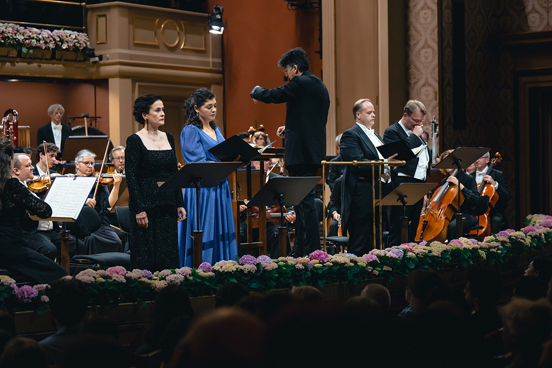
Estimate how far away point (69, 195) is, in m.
8.180
